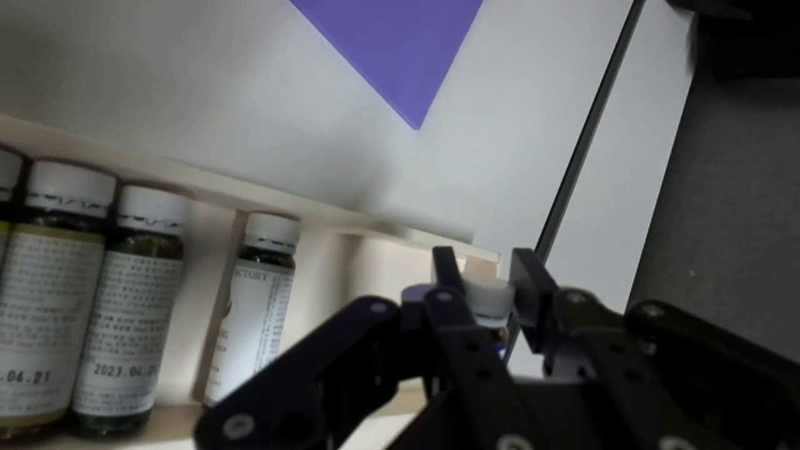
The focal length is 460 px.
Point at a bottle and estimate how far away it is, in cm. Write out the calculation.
Pixel: (248, 339)
Edge pixels: (226, 307), (283, 320)
Size in the image = sqrt((283 - 226)^2 + (320 - 307)^2) = 58 px
True size: about 2.2 cm
Depth = focal length * true size / size in the image = 460 * 2.2 / 58 = 17.4 cm
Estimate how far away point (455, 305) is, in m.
0.123
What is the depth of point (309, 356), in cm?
10.0
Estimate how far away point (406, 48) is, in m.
0.256
